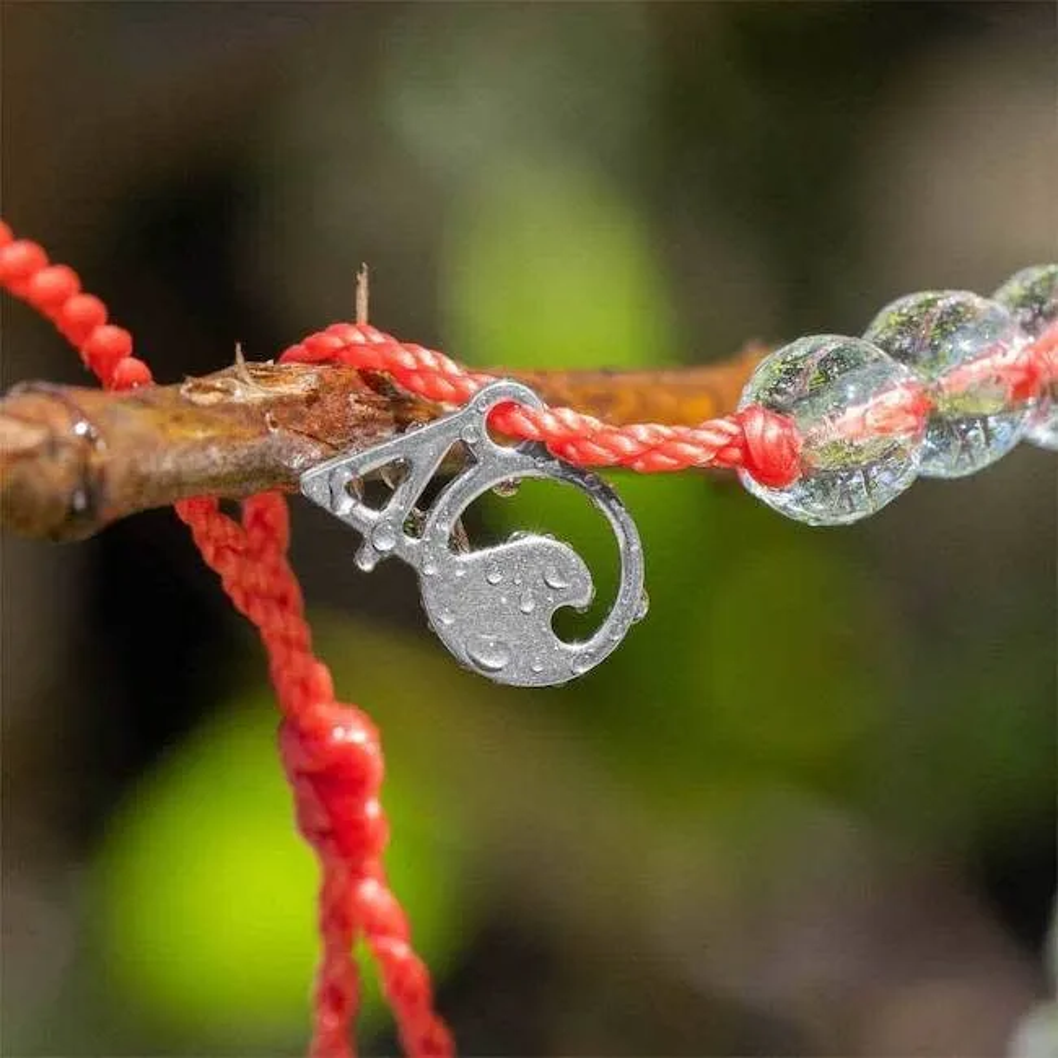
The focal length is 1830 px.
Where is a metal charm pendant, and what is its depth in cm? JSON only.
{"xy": [494, 577], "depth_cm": 7.8}
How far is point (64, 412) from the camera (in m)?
0.071
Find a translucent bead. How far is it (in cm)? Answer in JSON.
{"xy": [840, 427], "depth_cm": 8.4}
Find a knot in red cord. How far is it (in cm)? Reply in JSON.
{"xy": [336, 780], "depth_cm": 8.7}
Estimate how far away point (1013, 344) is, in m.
0.092
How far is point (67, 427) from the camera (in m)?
0.071
